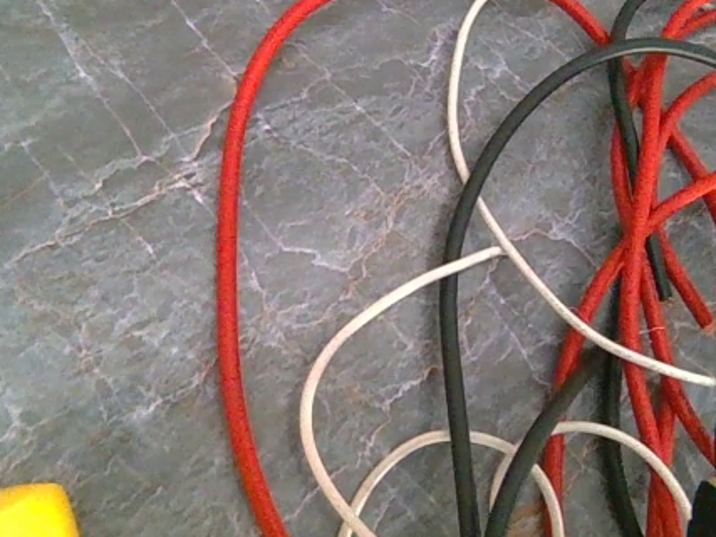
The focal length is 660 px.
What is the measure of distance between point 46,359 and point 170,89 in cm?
5.1

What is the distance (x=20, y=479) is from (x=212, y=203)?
0.05 meters

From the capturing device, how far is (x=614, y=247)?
13.3 centimetres

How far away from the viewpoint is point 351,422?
0.366 feet

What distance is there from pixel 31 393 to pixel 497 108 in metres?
0.10

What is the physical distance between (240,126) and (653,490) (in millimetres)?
100

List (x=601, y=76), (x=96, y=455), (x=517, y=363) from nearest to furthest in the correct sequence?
(x=96, y=455)
(x=517, y=363)
(x=601, y=76)

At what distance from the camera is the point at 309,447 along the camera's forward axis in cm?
10.7

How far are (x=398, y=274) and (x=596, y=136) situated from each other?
5.8 centimetres

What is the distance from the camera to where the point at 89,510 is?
0.10m

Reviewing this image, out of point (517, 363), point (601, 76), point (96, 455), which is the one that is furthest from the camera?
point (601, 76)

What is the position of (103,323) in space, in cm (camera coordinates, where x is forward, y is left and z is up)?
(10.4, 4.0, -0.9)

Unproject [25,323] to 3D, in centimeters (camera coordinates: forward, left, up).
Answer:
(10.1, 5.1, -0.8)

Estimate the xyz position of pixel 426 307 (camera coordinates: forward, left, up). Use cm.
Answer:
(12.1, -1.3, -0.7)

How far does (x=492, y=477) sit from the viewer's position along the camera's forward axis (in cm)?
11.6

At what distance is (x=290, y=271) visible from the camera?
115mm

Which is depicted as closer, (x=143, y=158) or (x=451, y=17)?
(x=143, y=158)

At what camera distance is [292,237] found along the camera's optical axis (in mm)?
117

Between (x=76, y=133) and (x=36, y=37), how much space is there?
0.061ft

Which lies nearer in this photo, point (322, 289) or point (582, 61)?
point (322, 289)

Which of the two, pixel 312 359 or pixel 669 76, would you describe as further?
pixel 669 76

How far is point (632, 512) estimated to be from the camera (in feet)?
0.40

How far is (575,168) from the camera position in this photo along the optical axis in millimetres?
139
